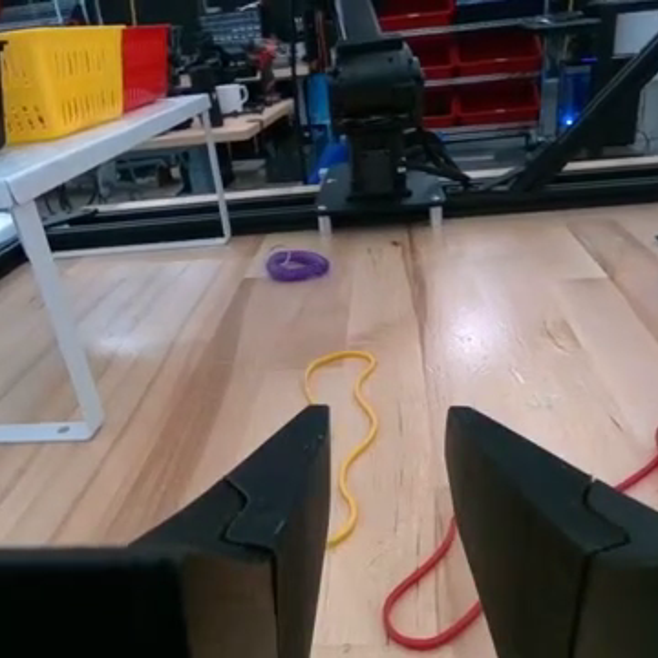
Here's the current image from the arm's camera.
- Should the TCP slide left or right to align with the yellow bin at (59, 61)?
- The lateral correction needed for the yellow bin at (59, 61) is to the left.
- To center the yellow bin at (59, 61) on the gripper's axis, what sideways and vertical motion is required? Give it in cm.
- In the gripper frame, pointing the fingers straight at the yellow bin at (59, 61) calls for a shift of 16.9cm left and 8.7cm up.
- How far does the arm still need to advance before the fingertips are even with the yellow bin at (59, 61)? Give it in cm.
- The forward distance from the fingertips along the gripper's axis to the yellow bin at (59, 61) is 26.8cm.
